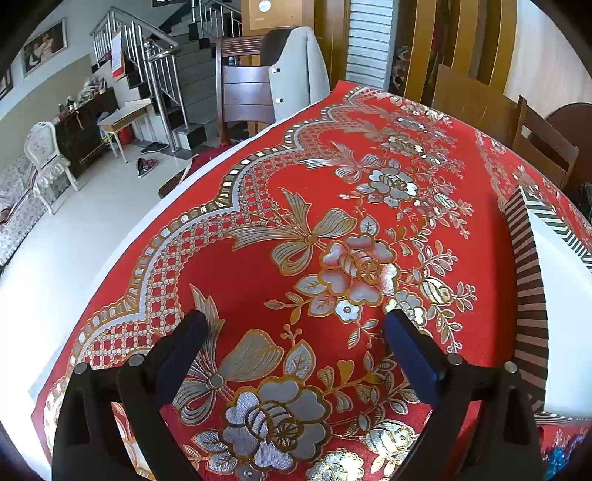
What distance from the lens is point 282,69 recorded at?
62.4 centimetres

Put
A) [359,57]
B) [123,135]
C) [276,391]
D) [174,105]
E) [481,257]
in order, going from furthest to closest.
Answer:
[123,135], [174,105], [359,57], [481,257], [276,391]

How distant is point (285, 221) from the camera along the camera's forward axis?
6.34 inches

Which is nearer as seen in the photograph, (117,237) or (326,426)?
(326,426)

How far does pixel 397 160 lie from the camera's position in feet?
0.718

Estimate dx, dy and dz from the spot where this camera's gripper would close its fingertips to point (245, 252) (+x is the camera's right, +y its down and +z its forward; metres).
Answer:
(-0.033, -0.032, 0.014)

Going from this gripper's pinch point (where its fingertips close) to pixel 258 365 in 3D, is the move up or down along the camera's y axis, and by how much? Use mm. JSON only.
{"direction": "down", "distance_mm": 24}

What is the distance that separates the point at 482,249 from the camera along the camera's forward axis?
0.147 m

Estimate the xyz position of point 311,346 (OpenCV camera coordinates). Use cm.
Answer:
(0.8, 5.0, 10.9)

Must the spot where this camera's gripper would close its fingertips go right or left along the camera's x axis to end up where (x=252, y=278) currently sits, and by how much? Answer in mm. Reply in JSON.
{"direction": "left", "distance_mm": 26}

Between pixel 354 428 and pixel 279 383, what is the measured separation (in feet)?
0.146

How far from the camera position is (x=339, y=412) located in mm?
88

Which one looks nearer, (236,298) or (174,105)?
(236,298)

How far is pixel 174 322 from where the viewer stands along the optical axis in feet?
0.374

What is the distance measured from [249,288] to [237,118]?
0.927 m

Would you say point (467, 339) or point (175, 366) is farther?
point (467, 339)

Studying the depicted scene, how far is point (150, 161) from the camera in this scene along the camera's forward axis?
5.380 feet

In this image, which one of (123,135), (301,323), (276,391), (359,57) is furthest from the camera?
(123,135)

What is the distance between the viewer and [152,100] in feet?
4.808

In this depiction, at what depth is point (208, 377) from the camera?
97 millimetres

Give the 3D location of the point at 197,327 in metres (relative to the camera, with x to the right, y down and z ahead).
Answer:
(-0.047, 0.037, 0.096)

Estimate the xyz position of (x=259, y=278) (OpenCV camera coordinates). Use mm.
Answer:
(-22, 18, 133)

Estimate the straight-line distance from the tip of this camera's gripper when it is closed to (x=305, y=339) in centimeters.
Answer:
2.3

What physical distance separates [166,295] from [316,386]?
0.335 ft

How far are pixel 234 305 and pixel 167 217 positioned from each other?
10.1 centimetres

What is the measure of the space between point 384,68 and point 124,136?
2803 millimetres

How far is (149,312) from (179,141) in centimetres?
213.6
